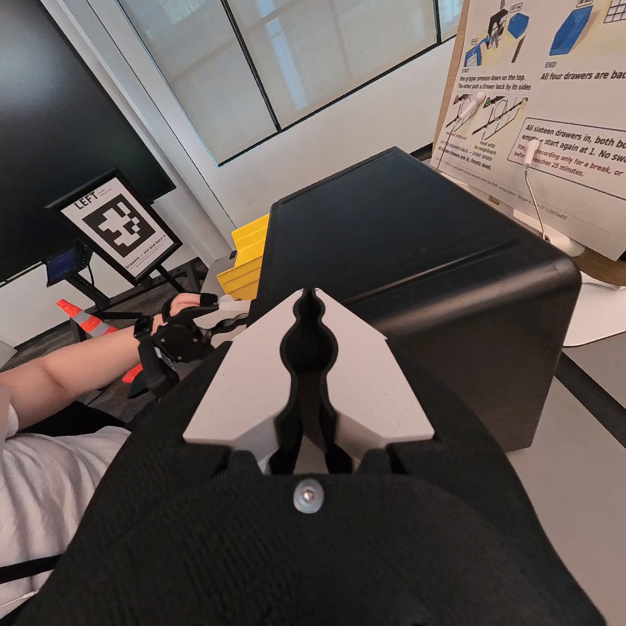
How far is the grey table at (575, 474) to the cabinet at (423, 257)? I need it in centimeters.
23.5 cm
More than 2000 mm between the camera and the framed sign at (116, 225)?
No
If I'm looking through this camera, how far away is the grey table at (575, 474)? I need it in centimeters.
21.4 cm
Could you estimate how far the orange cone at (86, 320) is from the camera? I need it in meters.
1.715 m
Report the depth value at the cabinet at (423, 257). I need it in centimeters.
14.3 cm
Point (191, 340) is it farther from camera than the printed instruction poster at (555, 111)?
Yes
